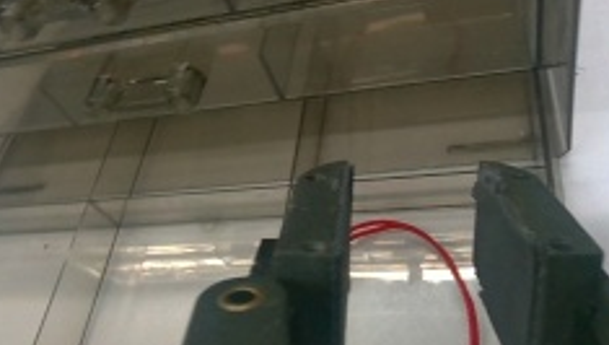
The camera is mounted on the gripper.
From the open drawer at column 73, row 294 to point column 120, row 226 it is 3 cm.
Comparing how far point column 190, row 14 and the open drawer at column 73, row 294 are from the camera, the nearer is point column 190, row 14.
Measured from the camera, point column 161, row 73 is 16 cm away.
Out of point column 73, row 177 and point column 182, row 273, the one further from the camera is point column 73, row 177.
